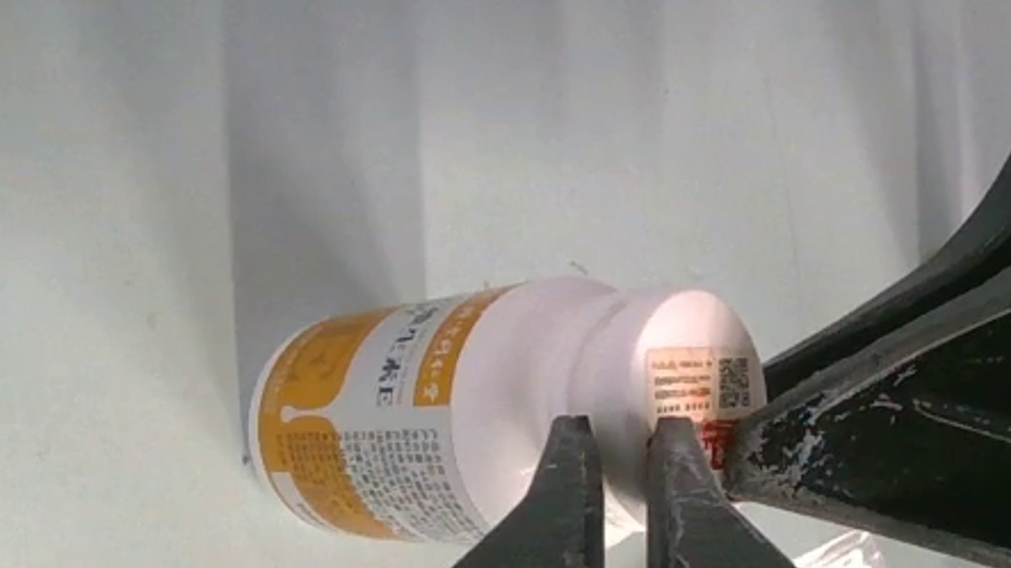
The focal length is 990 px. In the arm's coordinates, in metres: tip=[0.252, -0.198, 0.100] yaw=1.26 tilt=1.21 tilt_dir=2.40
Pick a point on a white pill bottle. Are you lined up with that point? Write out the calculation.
White pill bottle: at (407, 402)
Spot straight below the gripper: (298, 453)
Gap right in the image ≈ -0.011 m (measured in the arm's xy plane; from this camera angle, the point appears right of the landing spot)
Gap up in the image ≈ 0.009 m
Image right, in the arm's axes = (cos(yaw), sin(yaw)) = (cos(1.26), sin(1.26)) = (0.306, 0.952)
Image up, in the arm's axes = (-sin(yaw), cos(yaw)) = (-0.952, 0.306)
Move = gap right × image right + gap up × image up = -0.011 × (0.306, 0.952) + 0.009 × (-0.952, 0.306) = (-0.012, -0.008) m
New position = tip + move = (0.252, -0.198) + (-0.012, -0.008) = (0.240, -0.206) m
Distance to move = √((-0.012)² + (-0.008)²) = 0.014 m
Lined up (within 0.02 m)? 0.014 < 0.02, so yes
